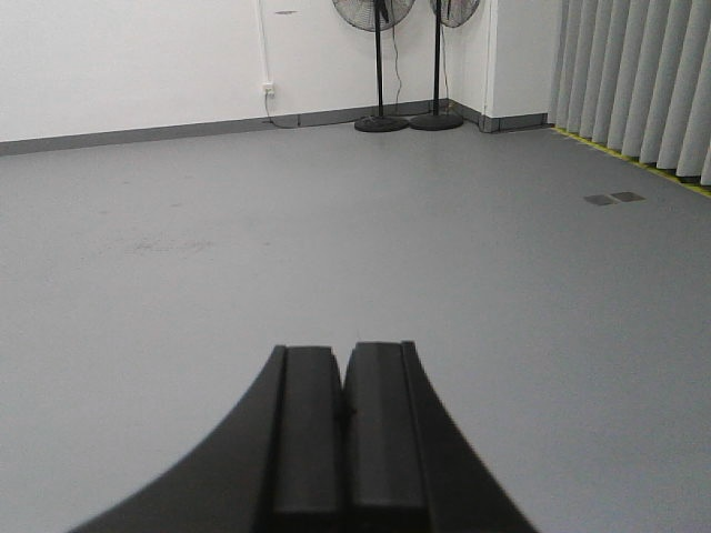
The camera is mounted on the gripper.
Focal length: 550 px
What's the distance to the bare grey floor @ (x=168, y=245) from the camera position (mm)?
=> 2293
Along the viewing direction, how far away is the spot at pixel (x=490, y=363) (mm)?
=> 1486
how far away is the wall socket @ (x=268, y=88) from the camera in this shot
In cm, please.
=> 391.1
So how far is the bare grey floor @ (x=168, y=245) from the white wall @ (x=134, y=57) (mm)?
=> 2029
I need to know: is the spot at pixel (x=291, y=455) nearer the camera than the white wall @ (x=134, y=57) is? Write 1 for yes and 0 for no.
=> 1
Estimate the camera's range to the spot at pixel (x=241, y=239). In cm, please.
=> 230.8
